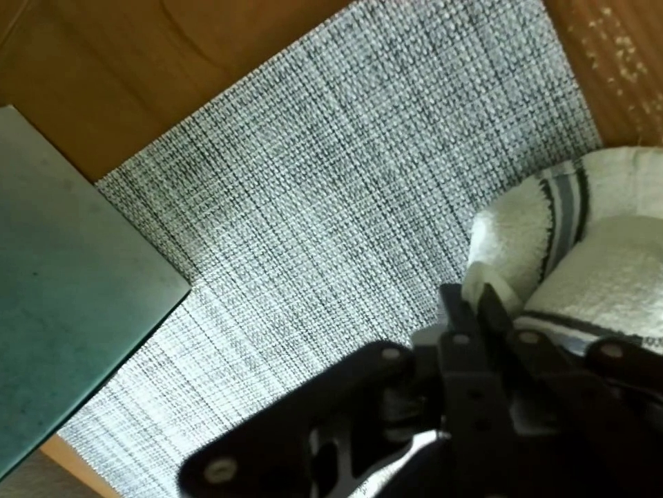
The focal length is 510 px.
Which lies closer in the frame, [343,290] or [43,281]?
[43,281]

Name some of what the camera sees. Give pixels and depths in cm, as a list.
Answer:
- grey mat (318,187): 22.0 cm
- towel (622,270): 15.4 cm

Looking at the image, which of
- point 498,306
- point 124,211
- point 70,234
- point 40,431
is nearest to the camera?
point 498,306

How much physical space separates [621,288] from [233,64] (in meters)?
0.165

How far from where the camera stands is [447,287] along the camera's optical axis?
0.520 ft

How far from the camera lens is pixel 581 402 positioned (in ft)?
0.296

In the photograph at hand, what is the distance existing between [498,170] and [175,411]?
22.1 centimetres

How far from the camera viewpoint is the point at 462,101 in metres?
0.192

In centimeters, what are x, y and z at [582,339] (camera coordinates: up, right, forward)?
(-2.8, 7.9, 15.3)

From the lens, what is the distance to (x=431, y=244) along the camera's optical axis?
0.219 meters

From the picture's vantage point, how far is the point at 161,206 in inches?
9.47

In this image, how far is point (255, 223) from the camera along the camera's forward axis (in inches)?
9.19

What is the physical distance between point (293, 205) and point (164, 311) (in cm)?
7.6

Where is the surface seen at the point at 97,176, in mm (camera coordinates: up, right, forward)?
(33, -106, 242)

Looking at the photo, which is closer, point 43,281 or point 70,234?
point 43,281

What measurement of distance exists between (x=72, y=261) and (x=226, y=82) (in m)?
0.094

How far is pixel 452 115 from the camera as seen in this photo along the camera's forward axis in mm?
195

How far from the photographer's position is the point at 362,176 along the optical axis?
213 mm
